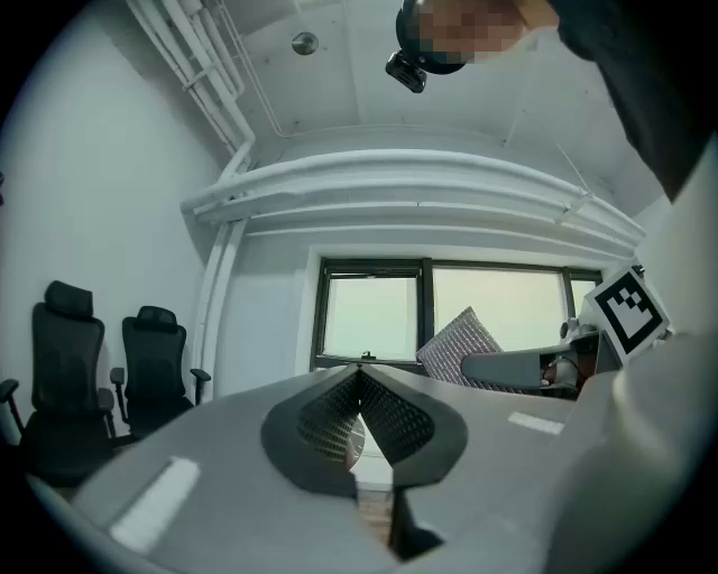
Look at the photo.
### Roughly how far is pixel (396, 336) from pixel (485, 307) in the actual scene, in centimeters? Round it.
It comes to 83 centimeters.

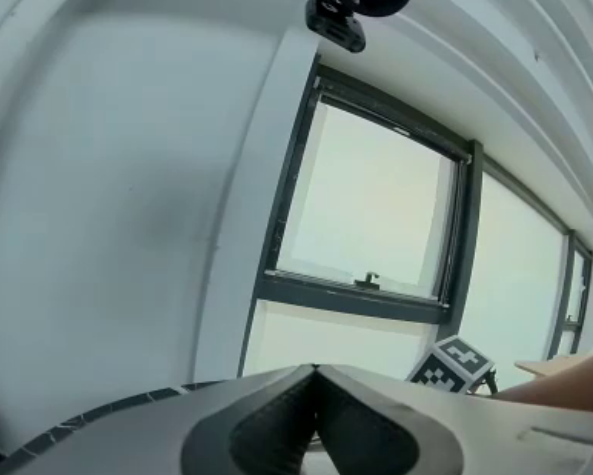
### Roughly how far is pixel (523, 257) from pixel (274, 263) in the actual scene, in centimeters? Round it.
It comes to 165 centimeters.

